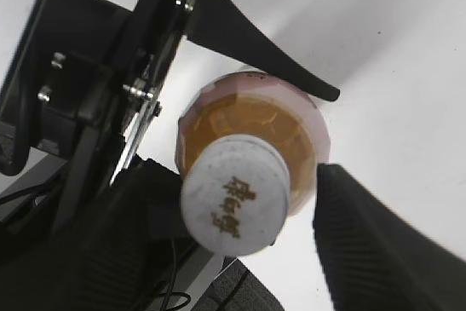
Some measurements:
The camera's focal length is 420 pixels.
How far away from the fingertips is the cap located at (234, 206)?
1.0 cm
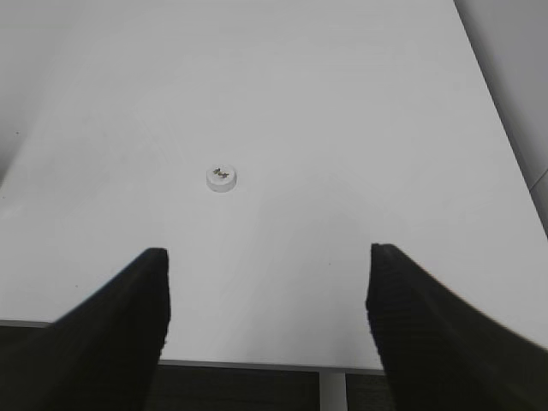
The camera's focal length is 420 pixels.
How far away from the fingertips is the cap located at (221, 178)?
31.8 cm
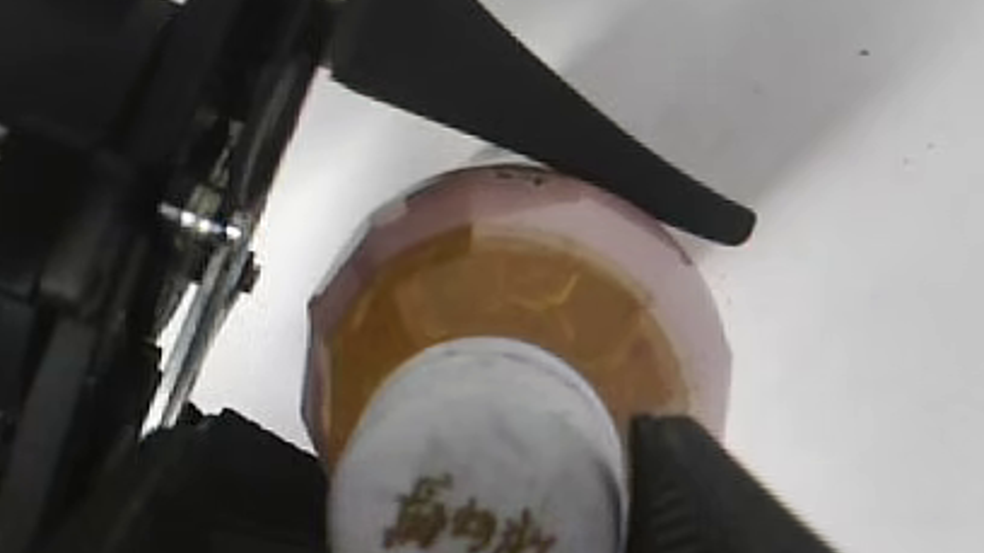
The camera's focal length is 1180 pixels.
How far away from the fingertips is the cap located at (478, 498)?
0.9 cm
